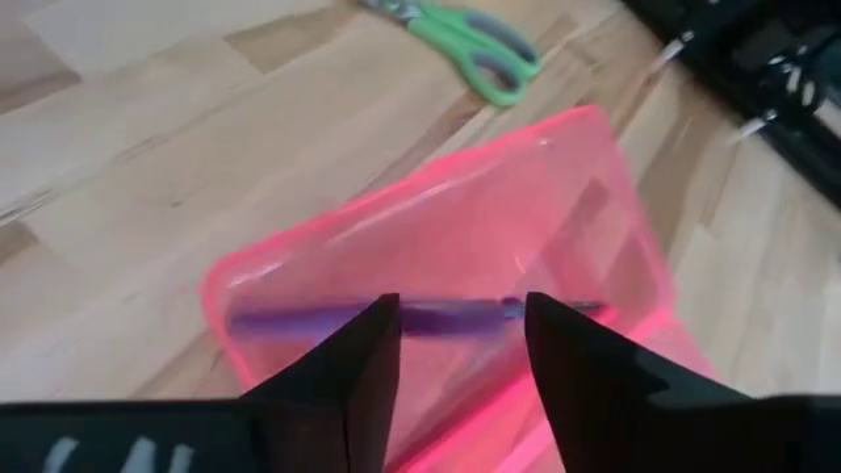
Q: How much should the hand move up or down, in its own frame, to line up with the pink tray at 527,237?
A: Go 34 millimeters down.
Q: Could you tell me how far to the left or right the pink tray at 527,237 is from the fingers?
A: Approximately 49 millimeters right.
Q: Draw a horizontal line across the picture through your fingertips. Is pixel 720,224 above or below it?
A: In the picture, pixel 720,224 is above the fingertips.
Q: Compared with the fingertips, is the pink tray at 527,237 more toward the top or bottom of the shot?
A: The pink tray at 527,237 is nearer the top of the shot than the fingertips.
